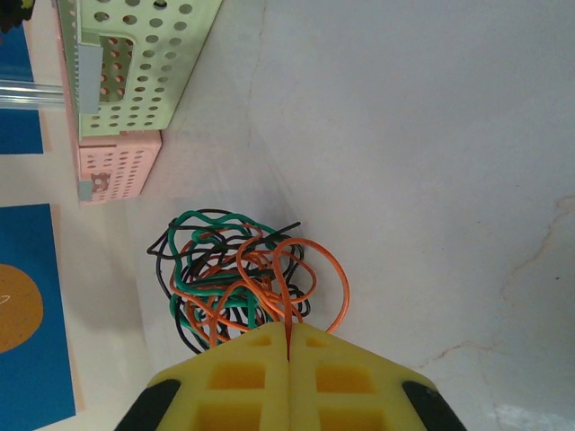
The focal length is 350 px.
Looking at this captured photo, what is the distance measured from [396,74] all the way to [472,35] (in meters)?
0.026

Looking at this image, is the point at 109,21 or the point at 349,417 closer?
the point at 349,417

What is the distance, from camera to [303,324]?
9.0cm

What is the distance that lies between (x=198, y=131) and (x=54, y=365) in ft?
2.059

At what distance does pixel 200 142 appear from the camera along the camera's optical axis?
0.936 feet

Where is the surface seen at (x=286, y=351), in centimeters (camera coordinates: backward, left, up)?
(-7.5, 0.0, -2.9)

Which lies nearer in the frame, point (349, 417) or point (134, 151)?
point (349, 417)

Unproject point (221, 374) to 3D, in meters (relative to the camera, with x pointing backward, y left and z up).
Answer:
(-0.071, 0.013, -0.032)

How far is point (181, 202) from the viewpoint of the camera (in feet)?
1.148

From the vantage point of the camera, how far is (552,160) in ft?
0.270

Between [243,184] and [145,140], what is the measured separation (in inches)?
7.74

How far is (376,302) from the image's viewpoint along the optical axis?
0.449 ft

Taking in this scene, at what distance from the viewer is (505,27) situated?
0.088m

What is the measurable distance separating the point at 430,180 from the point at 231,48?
165 mm

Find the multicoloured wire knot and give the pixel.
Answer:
[225,269]

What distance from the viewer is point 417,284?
0.393 ft

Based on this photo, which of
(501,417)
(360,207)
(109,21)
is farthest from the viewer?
(109,21)

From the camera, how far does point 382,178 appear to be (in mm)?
128
